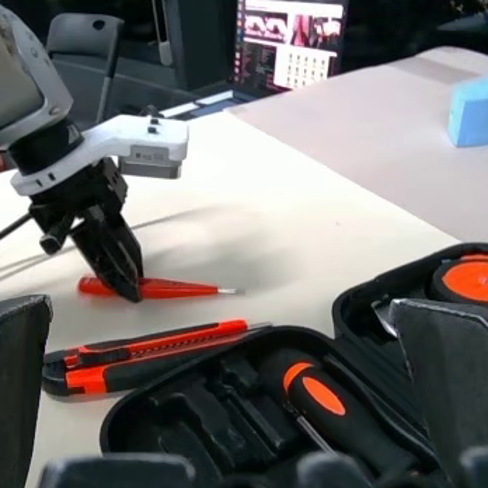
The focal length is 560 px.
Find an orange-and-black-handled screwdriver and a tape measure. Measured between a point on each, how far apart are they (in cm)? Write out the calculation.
Orange-and-black-handled screwdriver: at (293, 376), depth ≈ 28.9 cm
Tape measure: at (480, 279), depth ≈ 31.4 cm
Difference across the image ≈ 12.2 cm
Depth difference = 31.4 - 28.9 = 2.5 cm
Straight-line distance = sqrt(difference across the image^2 + depth difference^2) = sqrt(12.2^2 + 2.5^2) = 12.5 cm
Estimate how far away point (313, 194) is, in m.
0.488
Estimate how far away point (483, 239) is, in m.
0.396
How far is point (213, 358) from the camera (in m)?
0.301
